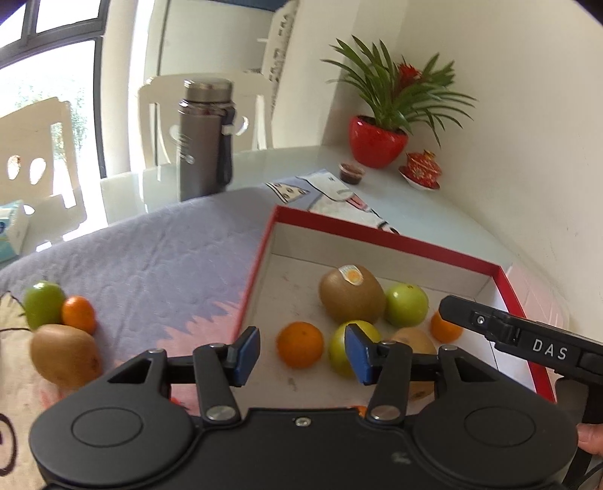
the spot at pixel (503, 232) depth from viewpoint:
57.9 centimetres
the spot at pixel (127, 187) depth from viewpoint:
40.6 centimetres
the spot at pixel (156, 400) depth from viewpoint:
5.9 centimetres
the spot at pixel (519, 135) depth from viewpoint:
46.2 centimetres
